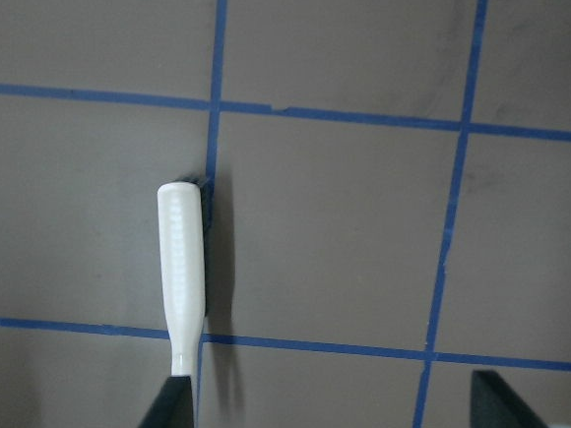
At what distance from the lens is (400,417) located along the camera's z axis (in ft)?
1.609

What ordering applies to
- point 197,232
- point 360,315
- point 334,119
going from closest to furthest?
point 197,232 → point 334,119 → point 360,315

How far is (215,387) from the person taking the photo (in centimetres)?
49.0

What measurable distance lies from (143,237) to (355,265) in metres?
0.218

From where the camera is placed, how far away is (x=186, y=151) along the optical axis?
450mm

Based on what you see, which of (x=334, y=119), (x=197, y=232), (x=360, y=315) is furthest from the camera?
(x=360, y=315)

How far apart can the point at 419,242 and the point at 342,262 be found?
0.267ft

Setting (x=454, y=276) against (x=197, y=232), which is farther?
(x=454, y=276)

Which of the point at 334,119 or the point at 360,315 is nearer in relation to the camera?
the point at 334,119

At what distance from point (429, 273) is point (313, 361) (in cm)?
15.4

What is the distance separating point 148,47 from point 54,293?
0.879 ft

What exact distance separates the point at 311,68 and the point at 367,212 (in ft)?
0.494

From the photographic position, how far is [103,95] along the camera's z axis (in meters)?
0.444

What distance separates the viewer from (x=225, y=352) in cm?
48.3

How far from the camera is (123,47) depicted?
43.6 cm

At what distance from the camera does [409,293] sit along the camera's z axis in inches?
18.42

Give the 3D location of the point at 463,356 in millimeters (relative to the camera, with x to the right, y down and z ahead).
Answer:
(189, 152, 477)

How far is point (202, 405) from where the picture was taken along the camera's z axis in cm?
49.4

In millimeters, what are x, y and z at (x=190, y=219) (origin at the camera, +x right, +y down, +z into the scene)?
(-85, 5, 412)

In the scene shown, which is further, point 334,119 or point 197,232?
point 334,119

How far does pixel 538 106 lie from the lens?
43.4 cm

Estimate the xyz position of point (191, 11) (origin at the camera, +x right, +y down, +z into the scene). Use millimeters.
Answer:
(-88, -190, 428)

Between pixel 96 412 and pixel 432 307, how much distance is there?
14.89 inches
